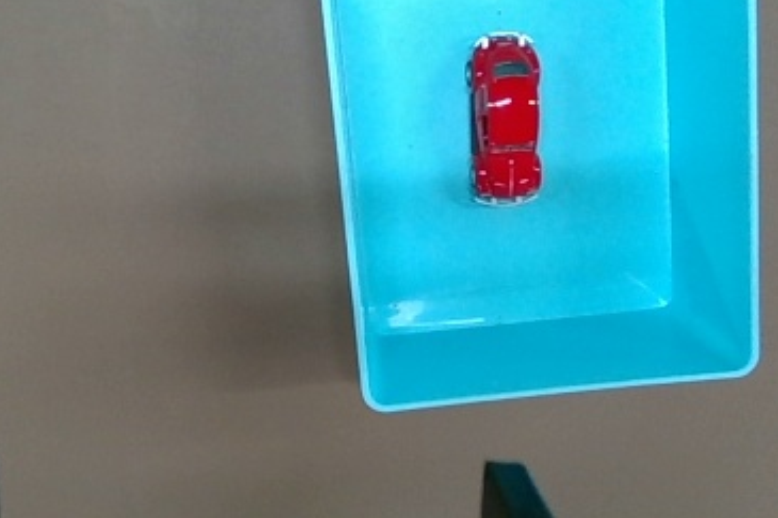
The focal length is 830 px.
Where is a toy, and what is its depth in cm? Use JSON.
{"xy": [504, 120], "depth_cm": 52.9}
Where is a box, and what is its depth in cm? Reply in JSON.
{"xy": [712, 94], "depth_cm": 50.2}
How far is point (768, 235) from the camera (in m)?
0.58
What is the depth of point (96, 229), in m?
0.59
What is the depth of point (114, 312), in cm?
59.8
